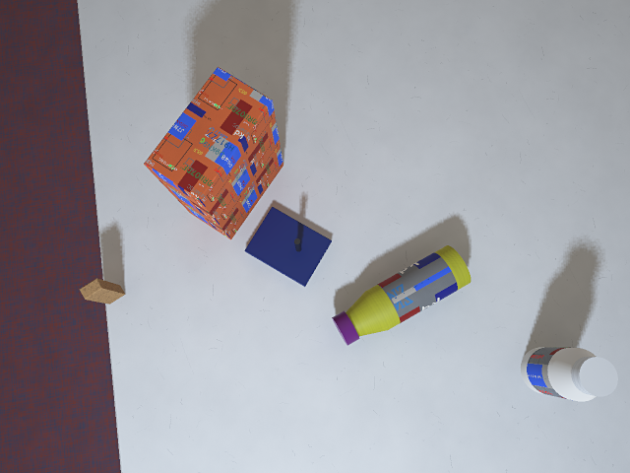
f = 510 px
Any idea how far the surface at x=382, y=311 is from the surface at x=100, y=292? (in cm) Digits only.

25.5

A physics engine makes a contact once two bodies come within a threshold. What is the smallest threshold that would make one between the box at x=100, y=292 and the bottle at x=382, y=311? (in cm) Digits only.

20.6

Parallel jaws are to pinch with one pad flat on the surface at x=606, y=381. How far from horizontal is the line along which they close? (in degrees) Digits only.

90

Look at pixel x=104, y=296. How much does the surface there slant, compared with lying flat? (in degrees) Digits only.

90

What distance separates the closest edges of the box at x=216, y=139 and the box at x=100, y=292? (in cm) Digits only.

10.0

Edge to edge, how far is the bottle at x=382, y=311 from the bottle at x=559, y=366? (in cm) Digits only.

8.8

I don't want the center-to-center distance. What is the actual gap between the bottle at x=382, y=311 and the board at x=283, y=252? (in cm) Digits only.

4.2

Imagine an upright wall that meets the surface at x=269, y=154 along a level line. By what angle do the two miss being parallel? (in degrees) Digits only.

0

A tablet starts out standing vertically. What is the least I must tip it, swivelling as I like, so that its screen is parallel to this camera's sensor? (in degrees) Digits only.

78

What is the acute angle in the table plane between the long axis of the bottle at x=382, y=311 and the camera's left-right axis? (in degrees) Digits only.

29

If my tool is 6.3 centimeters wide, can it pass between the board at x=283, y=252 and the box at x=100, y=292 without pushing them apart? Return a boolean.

True

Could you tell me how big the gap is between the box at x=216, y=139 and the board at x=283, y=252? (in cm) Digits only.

1.7

